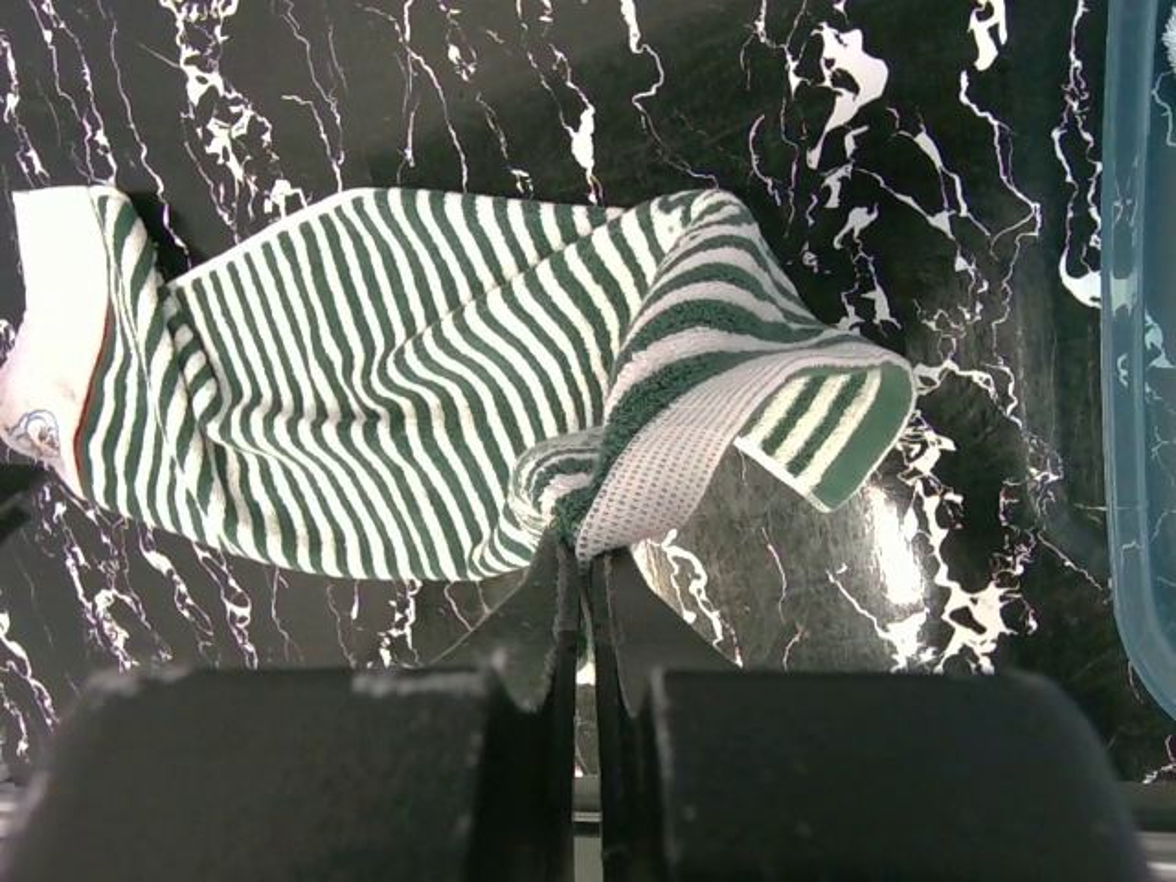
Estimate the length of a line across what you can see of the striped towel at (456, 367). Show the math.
True size ≈ 21.8 cm
Opposite edges: (455, 578), (457, 196)
Size in pixels = √((457 - 455)² + (578 - 196)²) = 382 px
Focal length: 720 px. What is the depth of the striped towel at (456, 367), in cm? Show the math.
Distance from the camera = focal length × true size / size in pixels = 720 × 21.8 / 382 = 41.1 cm
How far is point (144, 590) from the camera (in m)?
0.547
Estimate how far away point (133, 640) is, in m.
0.566
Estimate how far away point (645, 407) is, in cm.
16.1
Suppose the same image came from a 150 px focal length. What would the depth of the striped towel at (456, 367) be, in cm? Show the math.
Distance from the camera = focal length × true size / size in pixels = 150 × 21.8 / 382 = 8.6 cm
